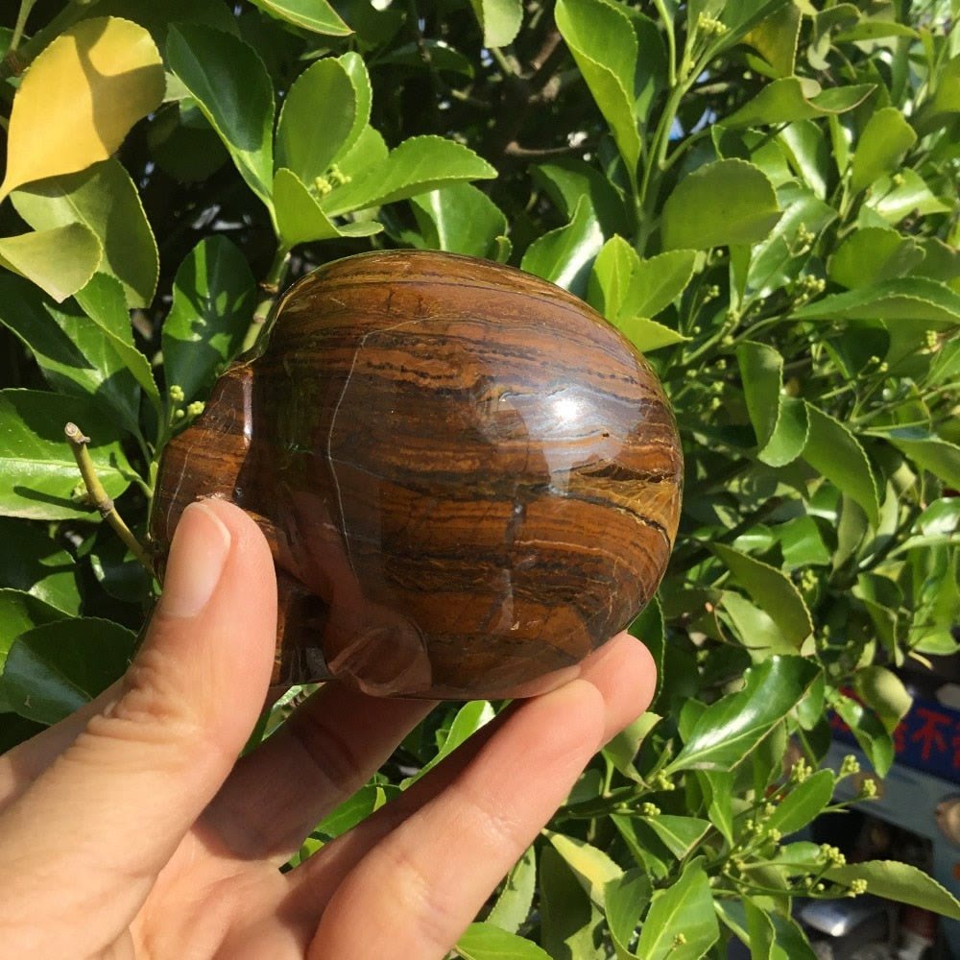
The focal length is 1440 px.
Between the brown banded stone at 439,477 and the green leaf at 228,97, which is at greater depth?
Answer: the green leaf
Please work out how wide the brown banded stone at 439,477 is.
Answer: about 76 millimeters
